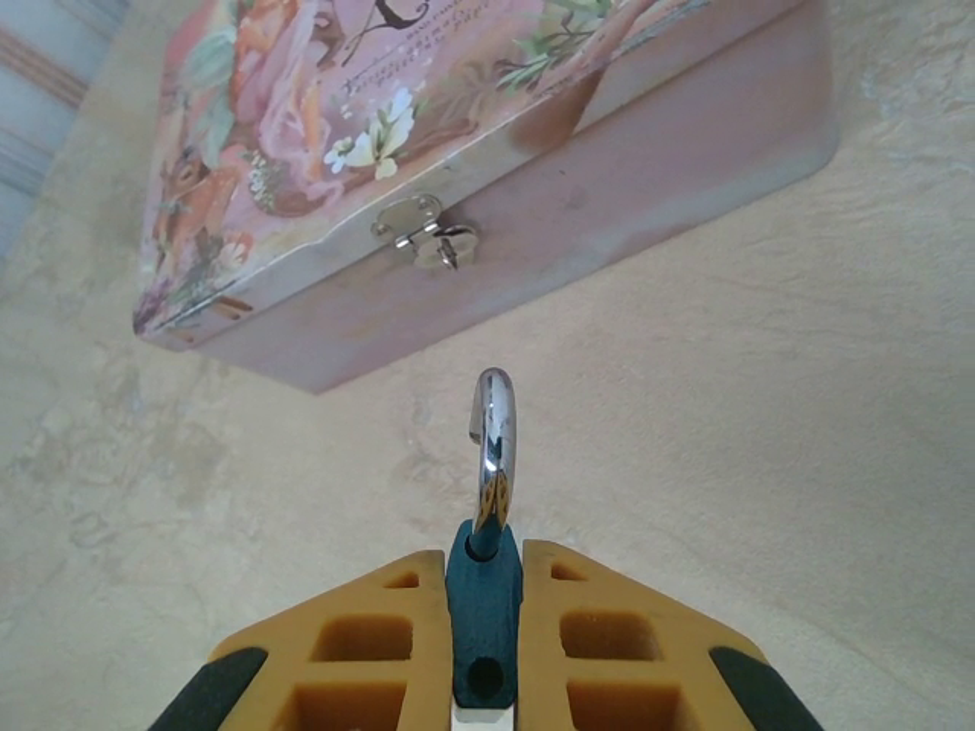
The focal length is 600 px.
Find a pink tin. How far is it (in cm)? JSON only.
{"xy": [610, 137], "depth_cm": 16.2}
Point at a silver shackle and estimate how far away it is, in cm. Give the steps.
Position in the image: (492, 434)
Opposite edges: (492, 369), (492, 555)
Size in pixels = 555 - 369 = 186 px
Actual size: about 2.7 cm
Distance = focal length * actual size / size in pixels = 600 * 2.7 / 186 = 8.7 cm
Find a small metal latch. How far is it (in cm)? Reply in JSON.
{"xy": [431, 241], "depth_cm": 18.4}
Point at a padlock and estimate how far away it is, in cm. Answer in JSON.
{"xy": [486, 594], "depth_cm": 7.8}
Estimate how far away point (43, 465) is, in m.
0.40
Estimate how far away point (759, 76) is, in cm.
15.2
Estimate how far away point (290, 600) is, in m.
0.25
